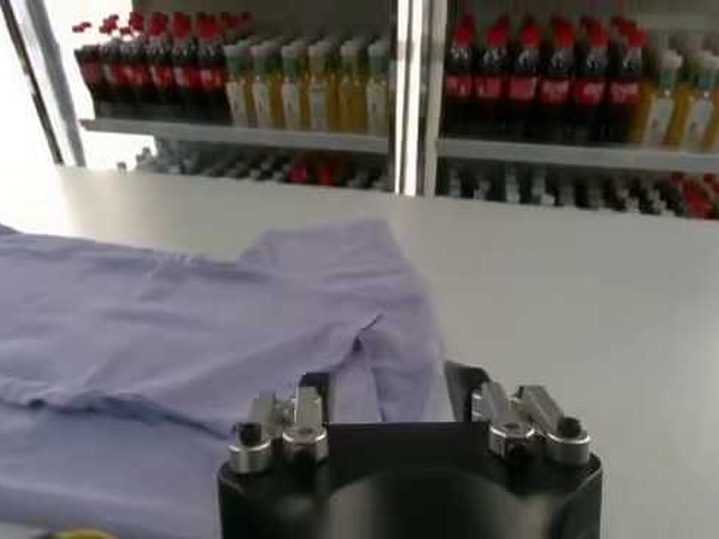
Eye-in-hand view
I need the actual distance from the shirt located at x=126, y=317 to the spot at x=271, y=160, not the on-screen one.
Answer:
1101 mm
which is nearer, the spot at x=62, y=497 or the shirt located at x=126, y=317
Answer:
the spot at x=62, y=497
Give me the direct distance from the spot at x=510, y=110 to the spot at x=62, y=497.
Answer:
1073 mm
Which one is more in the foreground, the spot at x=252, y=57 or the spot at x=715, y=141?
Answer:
the spot at x=715, y=141
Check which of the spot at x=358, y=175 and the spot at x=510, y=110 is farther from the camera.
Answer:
the spot at x=358, y=175
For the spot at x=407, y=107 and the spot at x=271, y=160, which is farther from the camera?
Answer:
the spot at x=271, y=160
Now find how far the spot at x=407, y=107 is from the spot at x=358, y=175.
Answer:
356 mm
